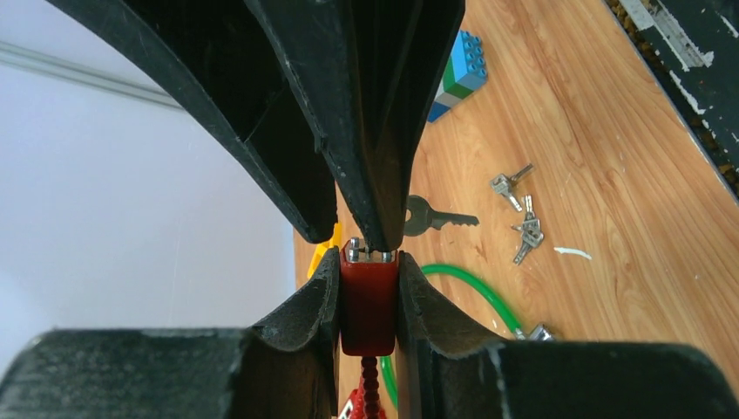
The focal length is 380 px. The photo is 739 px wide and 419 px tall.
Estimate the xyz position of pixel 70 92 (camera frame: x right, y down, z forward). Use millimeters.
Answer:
(-619, -243, 752)

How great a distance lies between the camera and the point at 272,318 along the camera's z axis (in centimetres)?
8.3

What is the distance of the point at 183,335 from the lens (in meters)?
0.034

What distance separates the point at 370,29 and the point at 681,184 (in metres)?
0.280

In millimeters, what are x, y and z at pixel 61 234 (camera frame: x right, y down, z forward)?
(-547, 37, 646)

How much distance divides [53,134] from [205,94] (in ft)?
2.794

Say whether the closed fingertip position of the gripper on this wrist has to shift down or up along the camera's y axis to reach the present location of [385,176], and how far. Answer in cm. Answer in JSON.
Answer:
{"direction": "up", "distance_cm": 2.7}

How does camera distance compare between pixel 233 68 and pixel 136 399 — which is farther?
pixel 233 68

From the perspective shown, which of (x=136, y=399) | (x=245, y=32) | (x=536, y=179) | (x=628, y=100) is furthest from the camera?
(x=536, y=179)

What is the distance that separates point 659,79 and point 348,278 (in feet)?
1.019

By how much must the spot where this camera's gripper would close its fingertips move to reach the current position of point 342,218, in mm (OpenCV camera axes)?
(-60, -8, 530)

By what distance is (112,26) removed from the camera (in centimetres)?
7.9

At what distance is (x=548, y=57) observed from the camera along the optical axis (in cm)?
36.8

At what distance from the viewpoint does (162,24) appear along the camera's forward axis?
0.252 ft

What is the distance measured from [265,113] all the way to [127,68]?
0.890 m

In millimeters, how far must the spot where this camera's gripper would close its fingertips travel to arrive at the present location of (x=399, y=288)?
38

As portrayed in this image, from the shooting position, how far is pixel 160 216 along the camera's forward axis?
748 mm

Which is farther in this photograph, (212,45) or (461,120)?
(461,120)

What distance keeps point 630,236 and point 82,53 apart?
3.185 ft

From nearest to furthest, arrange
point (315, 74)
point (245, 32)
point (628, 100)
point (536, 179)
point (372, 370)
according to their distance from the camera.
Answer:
point (315, 74) < point (245, 32) < point (372, 370) < point (628, 100) < point (536, 179)

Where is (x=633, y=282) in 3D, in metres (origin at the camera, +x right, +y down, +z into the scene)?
(0.191, 0.051, 0.277)

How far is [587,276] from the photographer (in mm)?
306

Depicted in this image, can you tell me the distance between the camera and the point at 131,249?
69.4 centimetres

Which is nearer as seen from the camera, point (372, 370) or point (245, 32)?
point (245, 32)

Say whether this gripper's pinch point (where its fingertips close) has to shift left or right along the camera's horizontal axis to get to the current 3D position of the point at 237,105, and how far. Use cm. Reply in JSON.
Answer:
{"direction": "left", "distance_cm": 3.3}

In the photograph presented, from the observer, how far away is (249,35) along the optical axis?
0.315ft

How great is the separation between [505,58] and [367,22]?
15.08 inches
